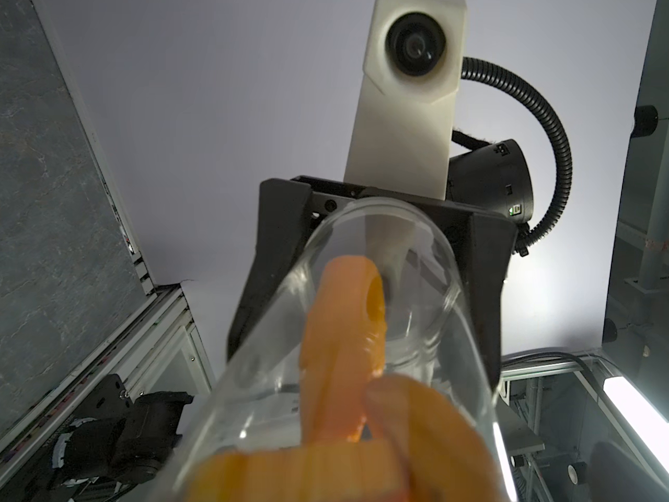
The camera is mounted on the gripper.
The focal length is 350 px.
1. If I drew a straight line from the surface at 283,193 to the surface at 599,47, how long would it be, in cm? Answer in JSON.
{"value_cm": 68.3}
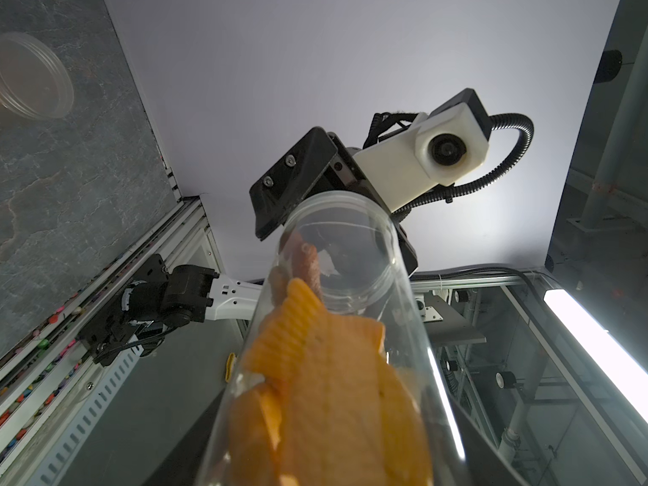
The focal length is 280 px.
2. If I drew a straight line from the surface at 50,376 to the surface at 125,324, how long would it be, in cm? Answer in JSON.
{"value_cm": 10.9}
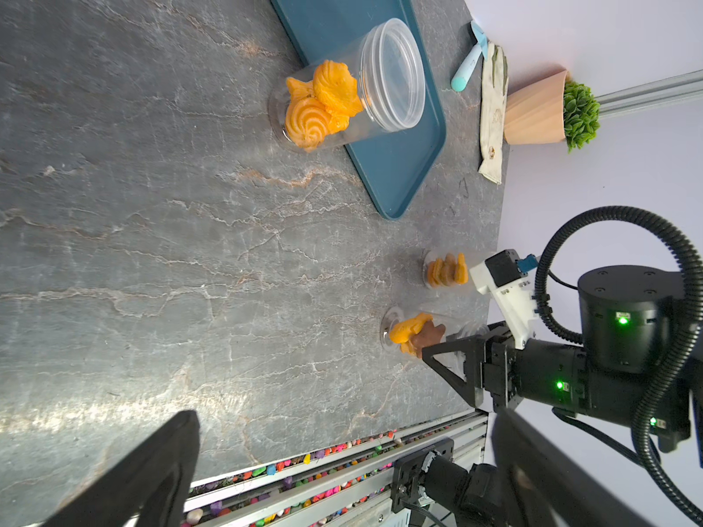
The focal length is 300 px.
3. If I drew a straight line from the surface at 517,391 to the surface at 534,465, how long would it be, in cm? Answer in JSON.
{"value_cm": 24.1}
